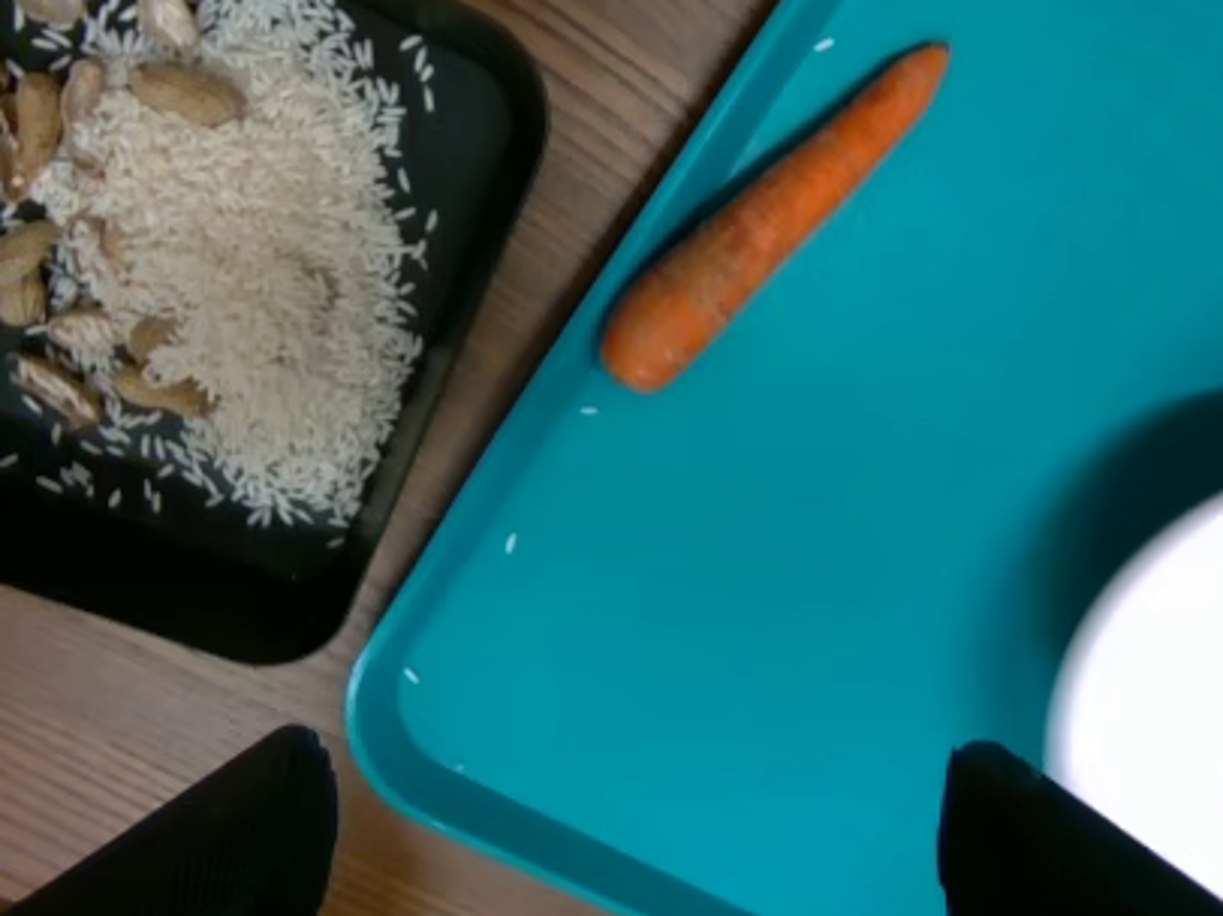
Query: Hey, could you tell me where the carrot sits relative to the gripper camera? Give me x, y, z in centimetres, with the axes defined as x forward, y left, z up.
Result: (26.8, -1.4, 4.1)
